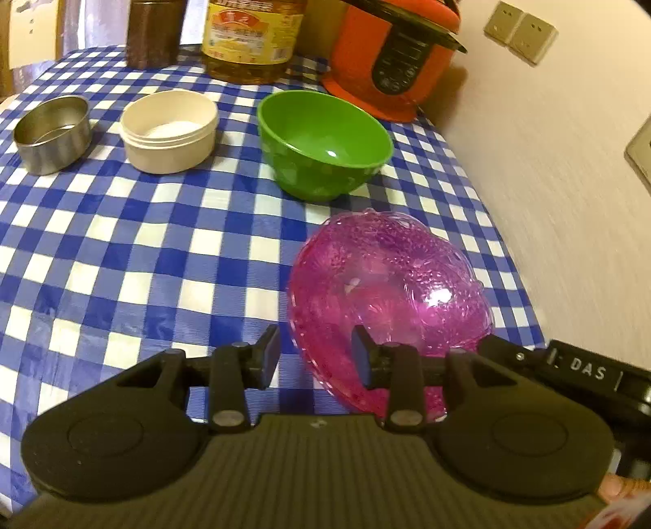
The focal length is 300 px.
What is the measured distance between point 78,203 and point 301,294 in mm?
250

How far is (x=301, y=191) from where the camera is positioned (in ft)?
1.005

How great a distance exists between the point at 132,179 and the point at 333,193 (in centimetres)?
21.9

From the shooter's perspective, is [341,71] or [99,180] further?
[341,71]

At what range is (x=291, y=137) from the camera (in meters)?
0.348

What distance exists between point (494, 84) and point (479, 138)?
4.47 inches

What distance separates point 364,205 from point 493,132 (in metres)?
0.311

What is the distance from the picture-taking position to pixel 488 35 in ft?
1.319

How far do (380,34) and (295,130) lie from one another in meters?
0.229

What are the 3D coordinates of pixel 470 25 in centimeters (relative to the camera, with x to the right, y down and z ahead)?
(32.6, -49.6, 44.0)

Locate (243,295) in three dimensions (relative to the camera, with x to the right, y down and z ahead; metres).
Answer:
(-0.062, 0.031, 0.245)

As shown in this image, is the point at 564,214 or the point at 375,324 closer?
the point at 375,324

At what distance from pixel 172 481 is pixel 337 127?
1.235 ft

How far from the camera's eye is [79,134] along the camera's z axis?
0.808ft

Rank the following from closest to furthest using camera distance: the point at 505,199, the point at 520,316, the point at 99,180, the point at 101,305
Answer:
the point at 101,305
the point at 99,180
the point at 520,316
the point at 505,199

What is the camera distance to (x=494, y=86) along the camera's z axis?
0.416 m

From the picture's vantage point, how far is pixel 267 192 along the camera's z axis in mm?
320

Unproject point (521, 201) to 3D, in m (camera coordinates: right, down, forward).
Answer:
(0.316, -0.087, 0.386)

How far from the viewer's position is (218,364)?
8.5 cm

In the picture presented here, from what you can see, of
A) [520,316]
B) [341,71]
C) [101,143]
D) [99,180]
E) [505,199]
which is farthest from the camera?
[341,71]

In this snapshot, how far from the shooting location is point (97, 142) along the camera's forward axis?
11.35 inches

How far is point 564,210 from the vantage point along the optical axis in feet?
1.019

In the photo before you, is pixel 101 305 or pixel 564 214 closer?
pixel 101 305
